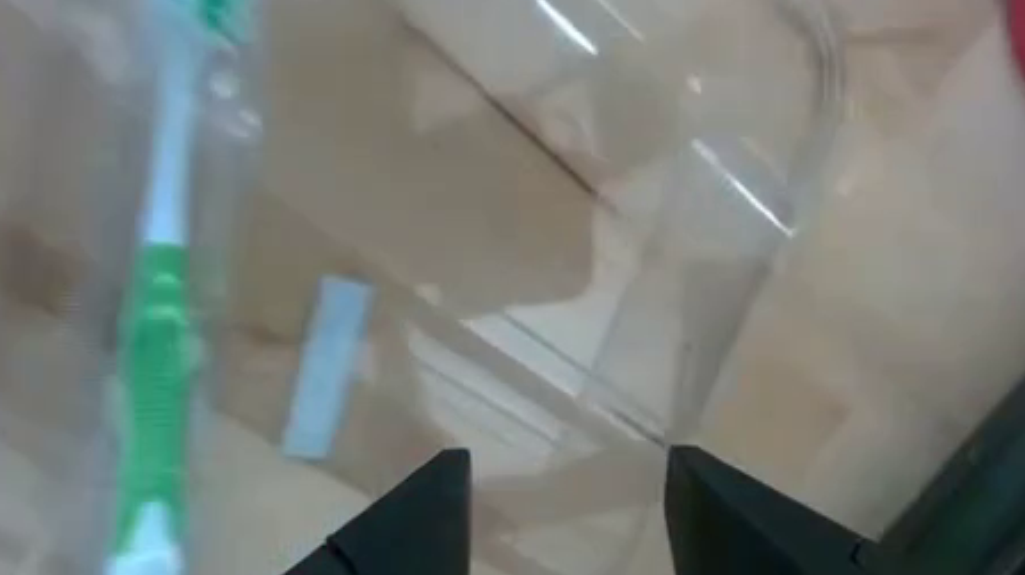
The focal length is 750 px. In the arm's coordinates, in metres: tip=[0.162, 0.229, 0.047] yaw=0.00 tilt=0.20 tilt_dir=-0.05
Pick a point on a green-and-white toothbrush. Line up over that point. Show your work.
Green-and-white toothbrush: at (154, 368)
Where the gripper would land: (512, 355)
Offset right in the image ≈ -0.069 m
Offset up in the image ≈ 0.005 m
Image right, in the arm's axes = (cos(yaw), sin(yaw)) = (cos(0.00), sin(0.00)) = (1.000, 0.000)
Image up, in the arm's axes = (-sin(yaw), cos(yaw)) = (0.000, 1.000)
Move = offset right × image right + offset up × image up = -0.069 × (1.000, 0.000) + 0.005 × (0.000, 1.000) = (-0.069, 0.005) m
Target = tip + move = (0.162, 0.229) + (-0.069, 0.005) = (0.093, 0.234) m
Distance to move = √((-0.069)² + 0.005²) = 0.069 m
Lined up before moving (within 0.02 m)? 0.069 ≥ 0.02, so no
